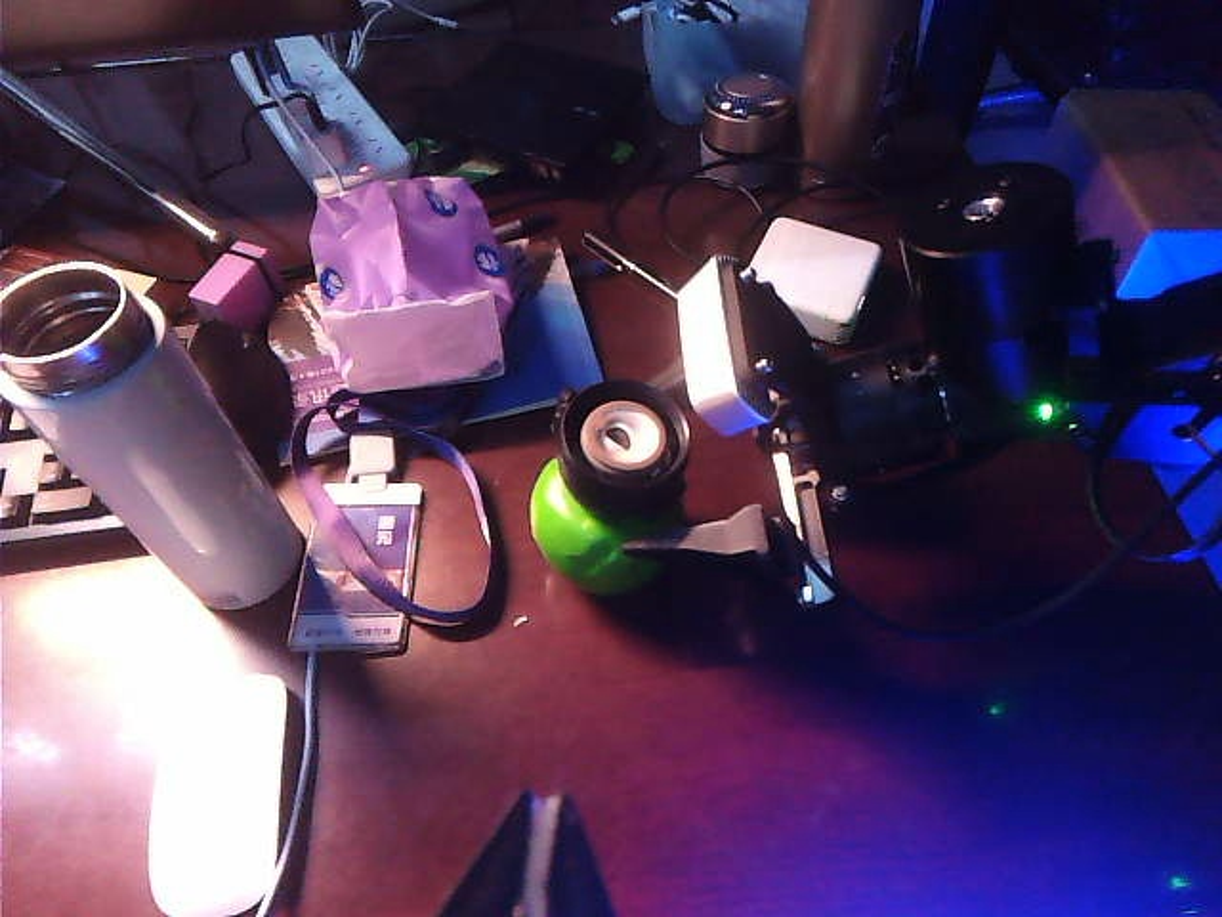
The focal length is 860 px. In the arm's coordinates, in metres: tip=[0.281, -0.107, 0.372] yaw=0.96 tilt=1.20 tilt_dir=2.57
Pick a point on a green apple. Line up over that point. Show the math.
Green apple: at (583, 539)
Spot straight below the gripper: below the picture
Gap right in the picture ≈ -0.036 m
Gap up in the picture ≈ 0.212 m
Picture right, in the arm's axes = (cos(yaw), sin(yaw)) = (cos(0.96), sin(0.96)) = (0.574, 0.819)
Picture up, in the arm's axes = (-sin(yaw), cos(yaw)) = (-0.819, 0.574)
Move = gap right × picture right + gap up × picture up = -0.036 × (0.574, 0.819) + 0.212 × (-0.819, 0.574) = (-0.194, 0.092) m
Goal = tip + move = (0.281, -0.107) + (-0.194, 0.092) = (0.087, -0.015) m
Length of the move = √((-0.194)² + 0.092²) = 0.215 m
Already lined up (within 0.02 m)? 0.215 ≥ 0.02, so no
